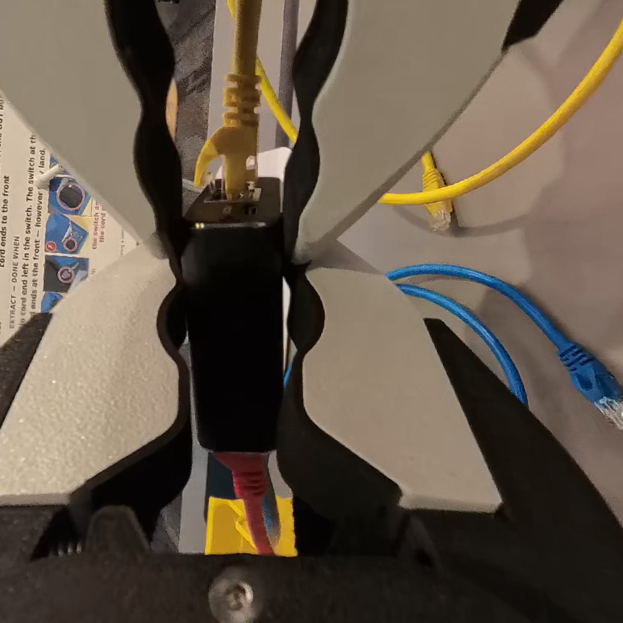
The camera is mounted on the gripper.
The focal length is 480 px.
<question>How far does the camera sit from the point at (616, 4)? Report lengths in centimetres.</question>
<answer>23 cm</answer>
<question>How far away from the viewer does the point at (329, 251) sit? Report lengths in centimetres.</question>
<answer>11 cm</answer>
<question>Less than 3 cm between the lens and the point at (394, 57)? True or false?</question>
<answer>false</answer>
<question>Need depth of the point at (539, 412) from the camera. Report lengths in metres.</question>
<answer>0.27 m</answer>
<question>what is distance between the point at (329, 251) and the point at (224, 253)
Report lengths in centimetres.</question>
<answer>3 cm</answer>
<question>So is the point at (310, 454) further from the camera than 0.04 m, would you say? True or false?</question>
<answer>true</answer>
